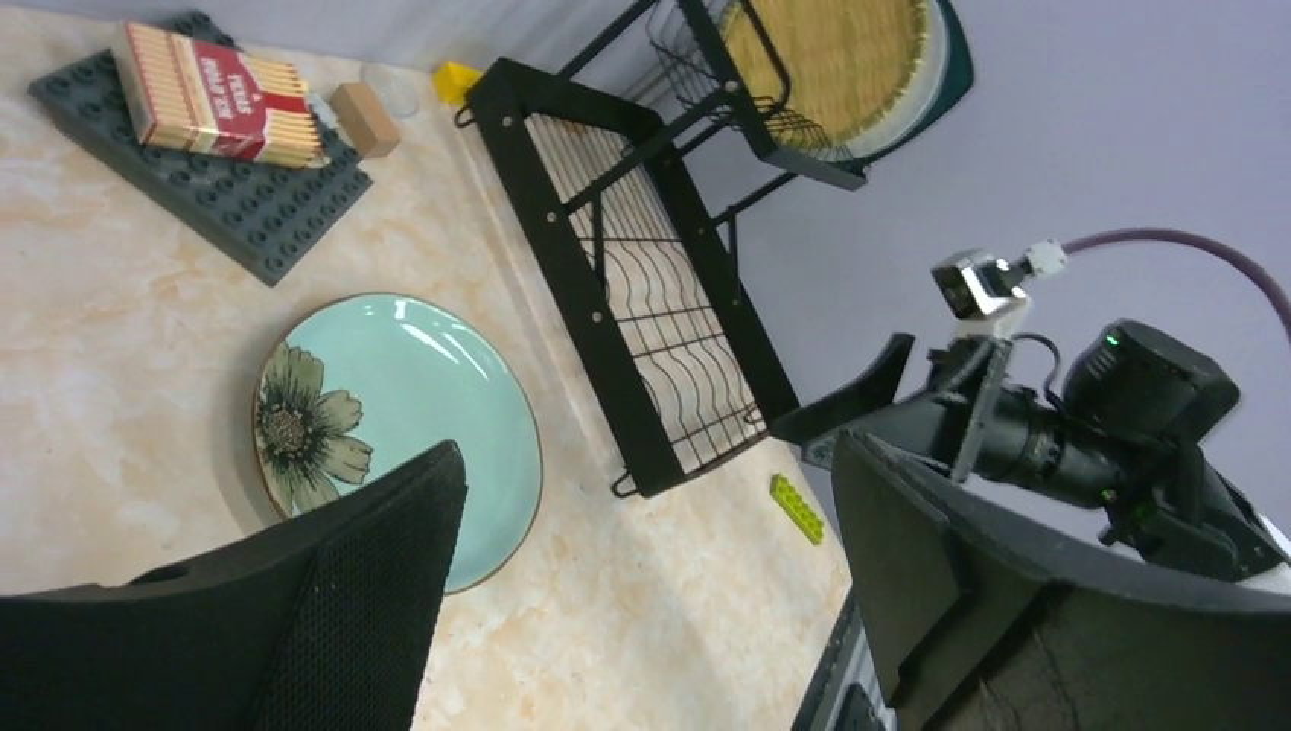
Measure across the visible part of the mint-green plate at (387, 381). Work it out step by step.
Real size ≈ 19.4 cm
Opposite edges: (265, 366), (539, 494)
Apparent size = √((539 - 265)² + (494 - 366)²) = 302 px
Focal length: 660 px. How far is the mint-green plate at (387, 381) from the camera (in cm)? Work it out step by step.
Distance = focal length · real size / apparent size = 660 · 19.4 / 302 = 42.4 cm
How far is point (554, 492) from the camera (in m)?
0.514
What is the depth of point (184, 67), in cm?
36.8
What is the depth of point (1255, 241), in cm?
63.7
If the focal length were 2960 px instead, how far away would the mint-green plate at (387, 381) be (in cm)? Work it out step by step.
Distance = focal length · real size / apparent size = 2960 · 19.4 / 302 = 190.1 cm
